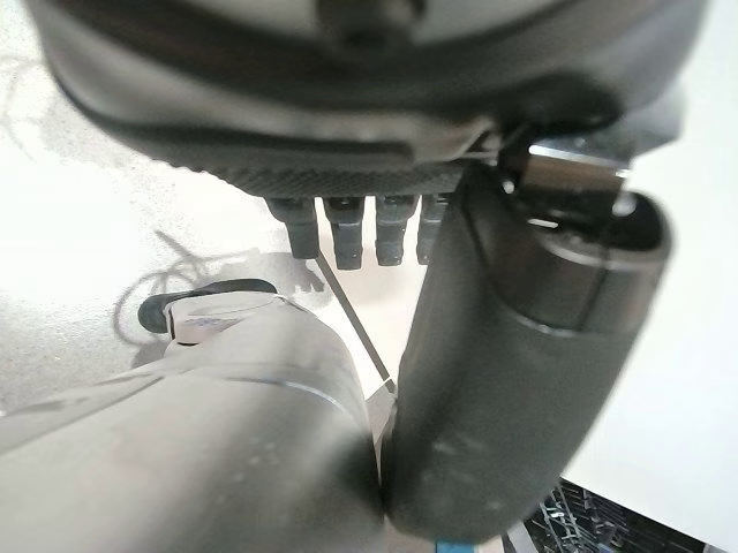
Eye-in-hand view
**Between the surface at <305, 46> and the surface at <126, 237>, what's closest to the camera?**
the surface at <305, 46>

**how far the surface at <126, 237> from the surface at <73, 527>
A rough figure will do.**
23 inches

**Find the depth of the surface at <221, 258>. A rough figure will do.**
24 inches

